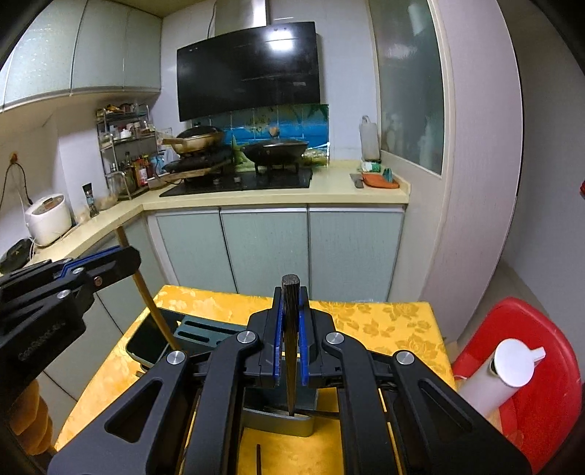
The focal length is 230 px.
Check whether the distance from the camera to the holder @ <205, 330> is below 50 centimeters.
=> yes
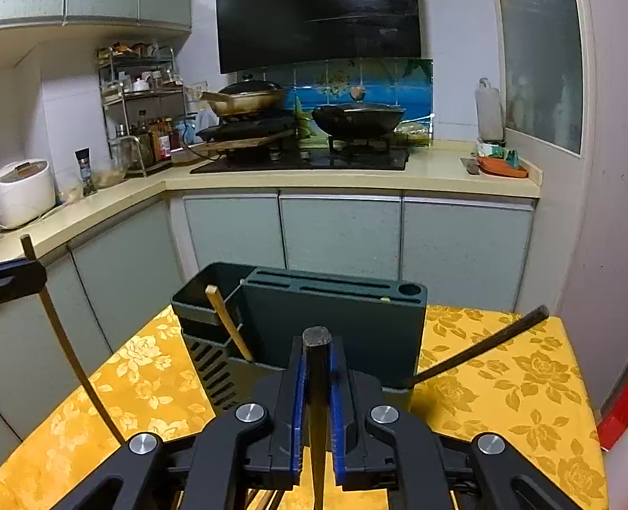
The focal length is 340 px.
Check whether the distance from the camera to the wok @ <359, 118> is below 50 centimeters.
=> no
